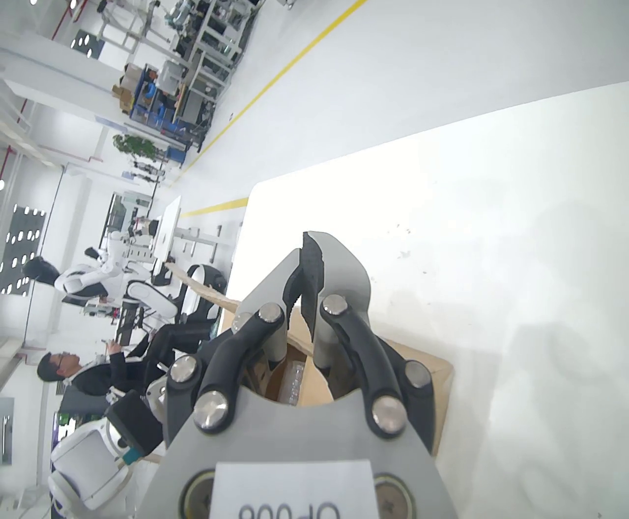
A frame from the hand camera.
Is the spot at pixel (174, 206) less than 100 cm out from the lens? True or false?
false
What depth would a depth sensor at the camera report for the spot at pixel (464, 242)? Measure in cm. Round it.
~28 cm
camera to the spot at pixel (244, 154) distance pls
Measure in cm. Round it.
~287 cm
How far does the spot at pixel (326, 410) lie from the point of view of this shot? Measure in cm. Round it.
~6 cm
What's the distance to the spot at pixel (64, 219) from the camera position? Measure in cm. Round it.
~535 cm
